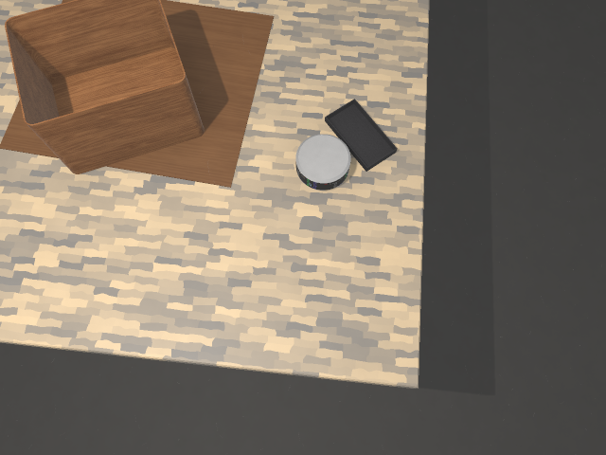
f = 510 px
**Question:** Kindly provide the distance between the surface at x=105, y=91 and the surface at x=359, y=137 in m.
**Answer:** 0.43 m

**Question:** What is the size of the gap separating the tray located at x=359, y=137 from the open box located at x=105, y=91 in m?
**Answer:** 0.20 m

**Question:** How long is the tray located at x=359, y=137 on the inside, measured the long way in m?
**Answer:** 0.11 m

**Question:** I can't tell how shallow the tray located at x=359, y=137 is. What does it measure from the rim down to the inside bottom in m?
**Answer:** 0.01 m

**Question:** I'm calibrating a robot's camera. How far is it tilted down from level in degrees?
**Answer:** 70 deg

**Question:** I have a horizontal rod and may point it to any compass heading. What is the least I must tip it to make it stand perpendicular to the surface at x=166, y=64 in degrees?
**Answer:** 90 deg

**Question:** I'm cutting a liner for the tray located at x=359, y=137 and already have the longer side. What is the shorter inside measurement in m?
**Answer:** 0.06 m

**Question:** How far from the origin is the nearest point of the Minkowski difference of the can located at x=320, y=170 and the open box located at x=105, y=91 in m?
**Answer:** 0.16 m

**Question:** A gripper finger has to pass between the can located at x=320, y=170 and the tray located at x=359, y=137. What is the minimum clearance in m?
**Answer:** 0.01 m

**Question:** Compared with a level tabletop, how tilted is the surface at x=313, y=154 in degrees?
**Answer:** 0 deg

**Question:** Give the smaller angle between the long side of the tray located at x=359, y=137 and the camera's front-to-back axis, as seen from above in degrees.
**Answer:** 35 deg

